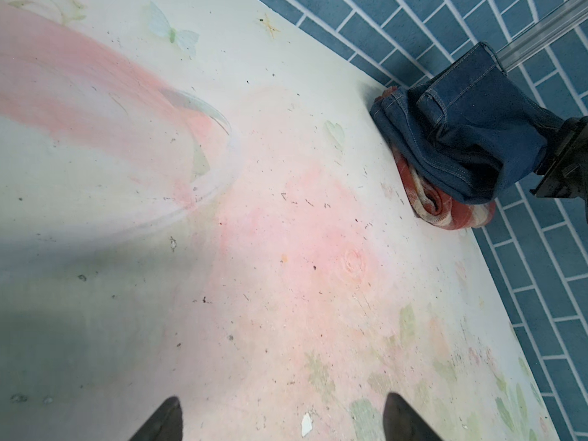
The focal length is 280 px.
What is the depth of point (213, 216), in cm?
19.3
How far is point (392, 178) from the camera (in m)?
0.407
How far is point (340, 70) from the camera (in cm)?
41.4
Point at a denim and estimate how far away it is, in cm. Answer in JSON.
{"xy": [469, 130], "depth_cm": 38.4}
